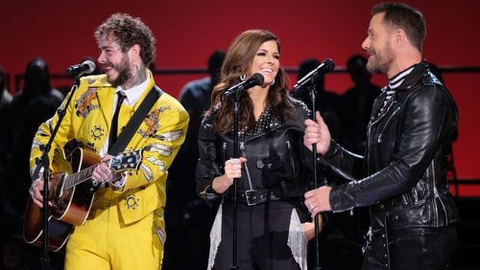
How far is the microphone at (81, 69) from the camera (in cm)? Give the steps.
Edge pixels: (65, 72), (96, 65)
Physical size across the view: about 18.1 cm
Size in pixels = sqrt((96 - 65)^2 + (72 - 65)^2) = 32 px
Focal length: about 1920 px
Distance from the camera = focal length * physical size / size in pixels = 1920 * 18.1 / 32 = 1086.0 cm
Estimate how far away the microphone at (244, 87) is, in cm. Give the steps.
Edge pixels: (225, 97), (263, 76)
Physical size across the view: about 22.9 cm
Size in pixels = sqrt((263 - 225)^2 + (97 - 76)^2) = 43 px
Distance from the camera = focal length * physical size / size in pixels = 1920 * 22.9 / 43 = 1022.5 cm
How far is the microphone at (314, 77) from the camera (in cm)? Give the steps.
Edge pixels: (292, 93), (334, 62)
Physical size across the view: about 26.5 cm
Size in pixels = sqrt((334 - 292)^2 + (93 - 62)^2) = 52 px
Distance from the camera = focal length * physical size / size in pixels = 1920 * 26.5 / 52 = 978.5 cm
